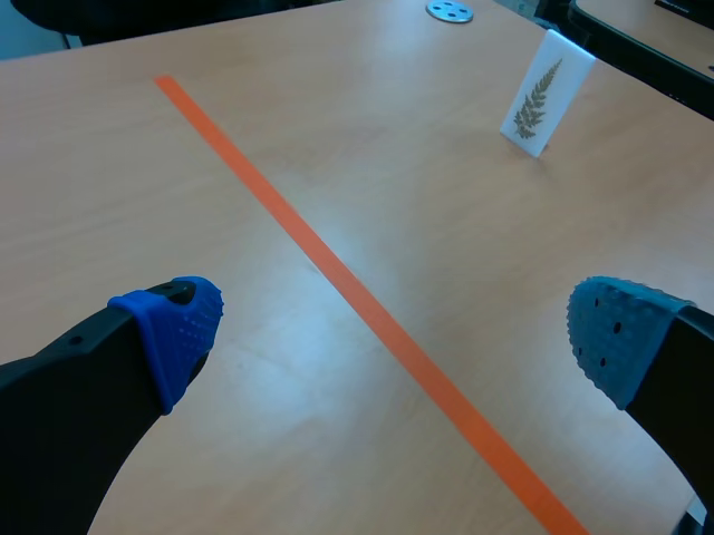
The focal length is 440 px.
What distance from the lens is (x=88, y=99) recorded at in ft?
1.42

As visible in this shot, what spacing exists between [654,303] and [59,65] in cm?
58.0

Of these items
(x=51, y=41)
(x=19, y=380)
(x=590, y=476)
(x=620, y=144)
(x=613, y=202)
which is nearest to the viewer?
(x=19, y=380)

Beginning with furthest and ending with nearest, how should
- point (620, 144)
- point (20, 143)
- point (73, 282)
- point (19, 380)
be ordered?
point (620, 144) > point (20, 143) > point (73, 282) > point (19, 380)

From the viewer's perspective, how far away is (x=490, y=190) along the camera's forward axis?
0.43 metres

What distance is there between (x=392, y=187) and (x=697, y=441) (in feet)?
1.17

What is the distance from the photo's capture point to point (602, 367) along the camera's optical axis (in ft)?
0.33

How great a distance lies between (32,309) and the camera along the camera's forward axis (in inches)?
11.63

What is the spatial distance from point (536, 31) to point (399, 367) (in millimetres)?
636

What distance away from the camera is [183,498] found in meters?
0.24

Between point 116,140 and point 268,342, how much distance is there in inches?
10.10

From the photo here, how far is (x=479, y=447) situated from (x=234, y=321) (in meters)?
0.18

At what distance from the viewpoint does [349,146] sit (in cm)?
44.5

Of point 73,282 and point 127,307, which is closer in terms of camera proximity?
point 127,307

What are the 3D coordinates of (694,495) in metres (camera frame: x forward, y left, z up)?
(0.280, -0.215, -0.141)

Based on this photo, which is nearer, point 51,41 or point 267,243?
point 267,243

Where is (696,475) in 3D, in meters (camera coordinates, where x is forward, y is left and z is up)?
(0.080, -0.062, -0.037)

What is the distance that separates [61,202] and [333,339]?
25.0 centimetres

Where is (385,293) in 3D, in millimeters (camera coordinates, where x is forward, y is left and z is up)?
(342, -19, -13)

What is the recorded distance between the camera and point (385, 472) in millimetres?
264

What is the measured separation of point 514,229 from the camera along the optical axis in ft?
1.33

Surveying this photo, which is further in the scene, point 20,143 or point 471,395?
point 20,143

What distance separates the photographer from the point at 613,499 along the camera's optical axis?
0.27m
